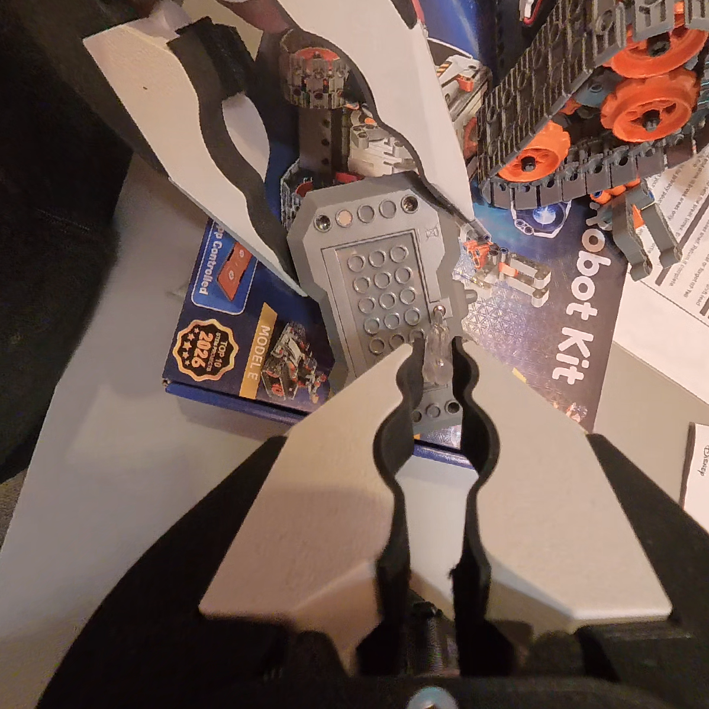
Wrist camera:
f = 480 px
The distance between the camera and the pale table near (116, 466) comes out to 310 mm.
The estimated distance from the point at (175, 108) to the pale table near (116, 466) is 219 mm.
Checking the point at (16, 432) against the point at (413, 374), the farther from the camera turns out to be the point at (16, 432).
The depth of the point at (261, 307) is 256 mm.
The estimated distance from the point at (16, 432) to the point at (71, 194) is 135 mm.
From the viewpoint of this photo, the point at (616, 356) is 293 mm away.
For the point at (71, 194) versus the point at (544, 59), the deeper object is the point at (71, 194).
